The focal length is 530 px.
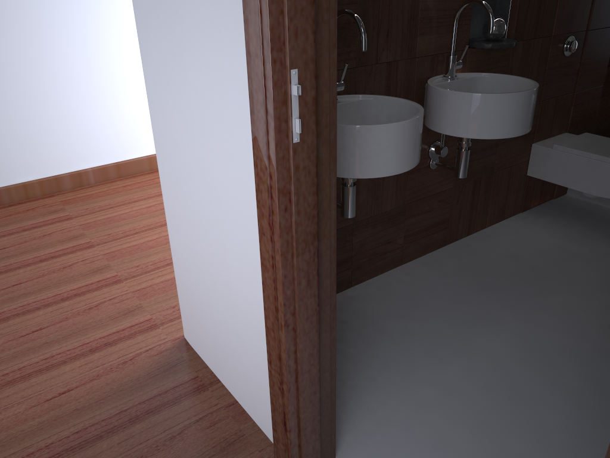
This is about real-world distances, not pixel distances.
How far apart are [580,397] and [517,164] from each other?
1.41 metres

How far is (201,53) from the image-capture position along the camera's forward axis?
1258mm

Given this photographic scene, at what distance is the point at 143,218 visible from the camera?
120 inches

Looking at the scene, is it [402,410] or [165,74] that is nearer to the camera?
[165,74]

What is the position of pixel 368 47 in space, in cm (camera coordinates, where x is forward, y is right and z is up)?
(193, 23, 66)

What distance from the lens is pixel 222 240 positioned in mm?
1472

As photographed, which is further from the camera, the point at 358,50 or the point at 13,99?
the point at 13,99

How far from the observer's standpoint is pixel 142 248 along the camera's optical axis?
272 cm

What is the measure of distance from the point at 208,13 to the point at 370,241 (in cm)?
137

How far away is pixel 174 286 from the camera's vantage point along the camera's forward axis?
239 centimetres

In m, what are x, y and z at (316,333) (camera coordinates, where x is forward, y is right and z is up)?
(1.25, 0.03, -0.25)

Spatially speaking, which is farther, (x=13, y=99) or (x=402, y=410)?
(x=13, y=99)

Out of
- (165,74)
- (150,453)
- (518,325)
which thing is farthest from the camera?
(518,325)

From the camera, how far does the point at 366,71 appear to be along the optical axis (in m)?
1.97

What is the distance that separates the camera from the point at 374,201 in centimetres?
225

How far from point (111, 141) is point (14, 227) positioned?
88 centimetres

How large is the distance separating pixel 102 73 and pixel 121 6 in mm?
433

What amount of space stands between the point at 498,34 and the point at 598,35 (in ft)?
3.08

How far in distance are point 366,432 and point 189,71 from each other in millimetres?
1171

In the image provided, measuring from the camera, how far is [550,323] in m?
2.10

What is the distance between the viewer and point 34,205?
10.7 feet

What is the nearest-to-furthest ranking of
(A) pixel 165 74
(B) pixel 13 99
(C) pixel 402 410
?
(A) pixel 165 74
(C) pixel 402 410
(B) pixel 13 99

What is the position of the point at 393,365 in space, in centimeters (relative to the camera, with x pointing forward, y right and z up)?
(190, 32, -49)
